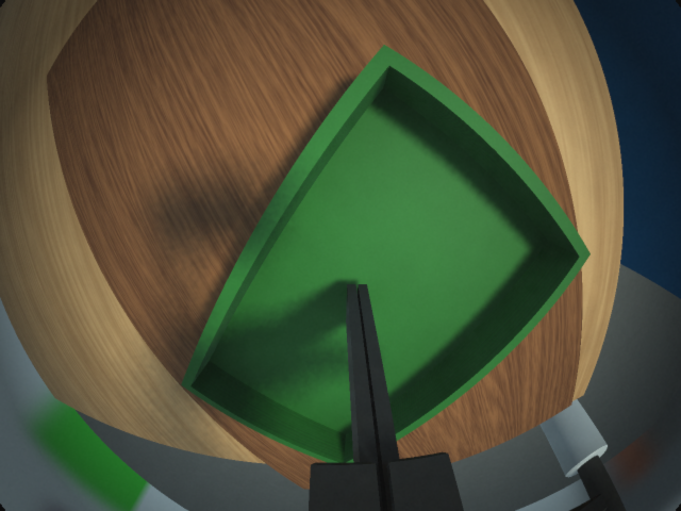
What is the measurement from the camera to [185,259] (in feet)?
0.46

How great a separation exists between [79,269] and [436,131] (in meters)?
0.30

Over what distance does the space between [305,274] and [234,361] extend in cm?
8.6

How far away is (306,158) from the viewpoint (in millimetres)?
87

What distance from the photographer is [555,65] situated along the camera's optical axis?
0.278ft

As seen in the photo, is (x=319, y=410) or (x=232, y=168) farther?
(x=319, y=410)

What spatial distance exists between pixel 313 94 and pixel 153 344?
212 millimetres

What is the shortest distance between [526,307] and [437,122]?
0.324 feet

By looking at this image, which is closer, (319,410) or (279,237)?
(279,237)

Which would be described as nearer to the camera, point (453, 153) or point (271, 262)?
point (453, 153)

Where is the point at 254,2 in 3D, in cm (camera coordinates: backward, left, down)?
(-8.9, 4.6, -13.6)

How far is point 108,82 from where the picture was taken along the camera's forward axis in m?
0.10

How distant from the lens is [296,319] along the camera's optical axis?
14.1 centimetres

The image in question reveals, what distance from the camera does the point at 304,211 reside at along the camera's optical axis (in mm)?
122

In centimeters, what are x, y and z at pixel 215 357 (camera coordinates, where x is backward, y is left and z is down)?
(-15.8, 8.6, 7.0)

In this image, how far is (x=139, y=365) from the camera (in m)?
0.18

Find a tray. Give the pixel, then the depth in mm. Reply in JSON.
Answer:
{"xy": [400, 233], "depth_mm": 121}

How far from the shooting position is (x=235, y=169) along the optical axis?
120 millimetres
